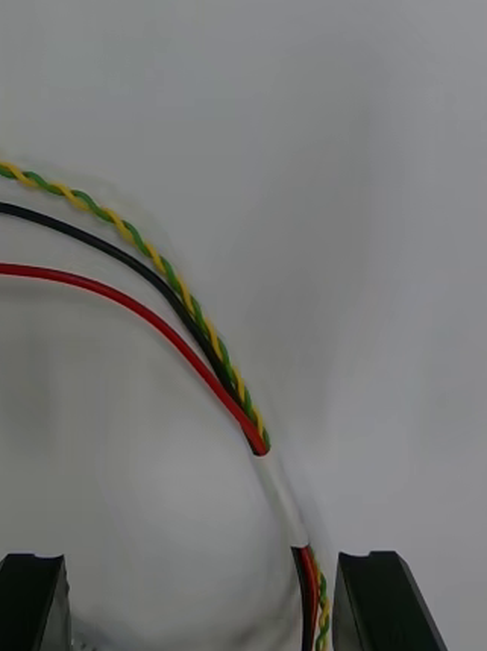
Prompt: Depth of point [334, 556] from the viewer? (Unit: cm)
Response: About 13.9 cm.

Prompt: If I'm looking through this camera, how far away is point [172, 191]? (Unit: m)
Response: Approximately 0.111 m.

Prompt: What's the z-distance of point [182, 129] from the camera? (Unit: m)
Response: About 0.107 m from the camera.

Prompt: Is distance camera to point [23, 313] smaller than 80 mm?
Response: No.

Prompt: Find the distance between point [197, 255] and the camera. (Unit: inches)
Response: Maybe 4.5 in.

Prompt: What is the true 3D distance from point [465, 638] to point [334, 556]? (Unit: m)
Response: Looks like 0.039 m.

